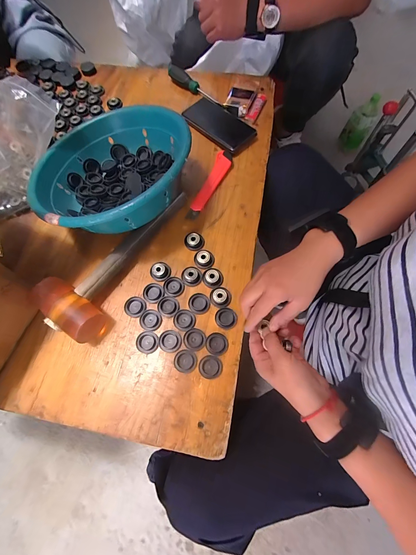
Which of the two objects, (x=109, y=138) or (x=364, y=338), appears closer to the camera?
(x=364, y=338)

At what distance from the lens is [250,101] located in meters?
0.558

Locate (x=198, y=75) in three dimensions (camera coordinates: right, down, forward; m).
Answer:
(-0.022, -0.477, 0.627)

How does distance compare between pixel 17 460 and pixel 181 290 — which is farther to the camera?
pixel 17 460

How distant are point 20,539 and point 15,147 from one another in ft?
3.217

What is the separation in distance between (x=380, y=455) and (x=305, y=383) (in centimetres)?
9.5

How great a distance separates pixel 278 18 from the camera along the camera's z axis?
59.7cm

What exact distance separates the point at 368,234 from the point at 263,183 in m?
0.234

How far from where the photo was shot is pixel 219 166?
50.7 centimetres

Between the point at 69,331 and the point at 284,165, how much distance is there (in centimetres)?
50.6

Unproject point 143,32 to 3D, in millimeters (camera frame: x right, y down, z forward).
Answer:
(-199, -761, 827)

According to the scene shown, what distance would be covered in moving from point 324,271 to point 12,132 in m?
0.670

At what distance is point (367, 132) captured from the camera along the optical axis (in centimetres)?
109.7

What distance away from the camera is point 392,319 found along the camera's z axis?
0.241m

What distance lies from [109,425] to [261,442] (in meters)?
0.246

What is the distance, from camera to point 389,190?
0.326 metres

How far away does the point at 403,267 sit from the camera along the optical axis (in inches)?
9.76

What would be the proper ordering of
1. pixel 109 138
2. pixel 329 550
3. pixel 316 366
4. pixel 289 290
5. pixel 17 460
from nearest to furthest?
1. pixel 289 290
2. pixel 316 366
3. pixel 109 138
4. pixel 329 550
5. pixel 17 460

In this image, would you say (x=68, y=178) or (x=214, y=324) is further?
(x=68, y=178)

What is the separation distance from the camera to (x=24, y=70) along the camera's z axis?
687mm

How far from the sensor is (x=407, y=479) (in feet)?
0.850

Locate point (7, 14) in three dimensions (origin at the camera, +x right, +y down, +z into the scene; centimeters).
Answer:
(-63.2, -82.9, 83.9)

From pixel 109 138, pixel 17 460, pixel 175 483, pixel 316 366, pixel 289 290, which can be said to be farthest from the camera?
pixel 17 460
